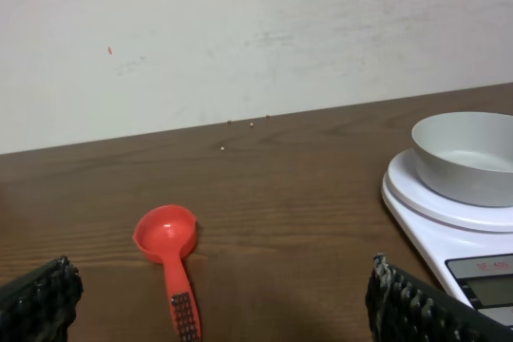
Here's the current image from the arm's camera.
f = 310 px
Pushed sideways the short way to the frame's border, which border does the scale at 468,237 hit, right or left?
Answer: Right.
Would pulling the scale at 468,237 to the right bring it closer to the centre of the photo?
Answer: No.
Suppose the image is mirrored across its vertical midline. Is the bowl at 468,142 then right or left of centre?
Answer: Left.
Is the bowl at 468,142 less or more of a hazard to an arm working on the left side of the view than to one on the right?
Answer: Less.
